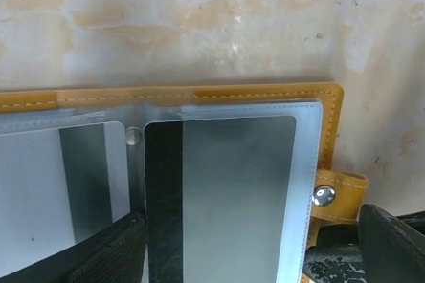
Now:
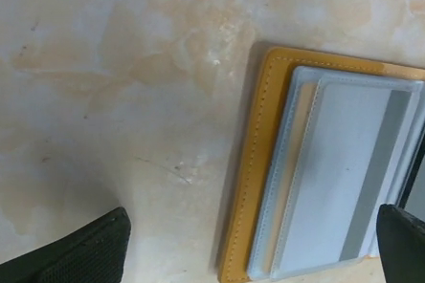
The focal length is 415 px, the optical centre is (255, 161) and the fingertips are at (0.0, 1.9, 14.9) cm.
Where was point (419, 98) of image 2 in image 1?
[125, 130]
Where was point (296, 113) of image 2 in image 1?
out of view
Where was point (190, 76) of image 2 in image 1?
out of view
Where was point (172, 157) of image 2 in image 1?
out of view
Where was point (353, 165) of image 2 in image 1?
[41, 233]
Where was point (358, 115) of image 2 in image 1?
[6, 172]
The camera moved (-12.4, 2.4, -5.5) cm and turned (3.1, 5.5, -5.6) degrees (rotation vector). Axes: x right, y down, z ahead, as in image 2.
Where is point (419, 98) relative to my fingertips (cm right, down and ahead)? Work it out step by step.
Same point in image 1: (125, 130)
Lens distortion: small
Corrected for the turn = (125, 130) rotated by (-3.1, -5.5, 5.6) degrees = (83, 137)
Parallax in x = 83 − 419 = -336 px
Pixels from centre = 83 − 255 = -172 px
Depth = (focal length × move right − pixels from centre × move ahead) / parallax = (415 × (-12.4) − (-172) × (-5.5)) / (-336) = (-5146 − 946) / (-336) = -6092 / (-336) = 18.1 cm
Right of the camera = (x − centre x) × depth / focal length = (419 − 255) × 18.1 / 415 = 7.2 cm
Down from the camera = (y − centre y) × depth / focal length = (98 − 161) × 18.1 / 415 = -2.7 cm
Offset = (right, down, depth) − fingertips = (7.2, -2.7, 18.1) − (0.0, 1.9, 14.9) = (7.2, -4.6, 3.2) cm
If I closed now, would that point be between the fingertips? no
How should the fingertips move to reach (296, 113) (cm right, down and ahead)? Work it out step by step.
Same point in image 1: out of view, so can't triangulate
Estimated depth ≈ 15.7 cm
Right of the camera = (x − centre x) × depth / focal length = (296 − 255) × 15.7 / 415 = 1.6 cm
Down from the camera = (y − centre y) × depth / focal length = (113 − 161) × 15.7 / 415 = -1.8 cm
Offset = (right, down, depth) − fingertips = (1.6, -1.8, 15.7) − (0.0, 1.9, 14.9) = (1.6, -3.7, 0.8) cm
If I closed now, would that point be between the fingertips? no
